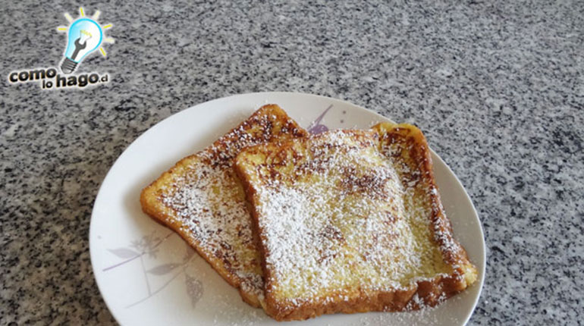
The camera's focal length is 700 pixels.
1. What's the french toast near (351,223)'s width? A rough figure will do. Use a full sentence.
The breadth of the french toast near (351,223) is about 11 centimeters.
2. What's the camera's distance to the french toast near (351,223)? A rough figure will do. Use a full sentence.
The distance from the camera to the french toast near (351,223) is 36 centimeters.
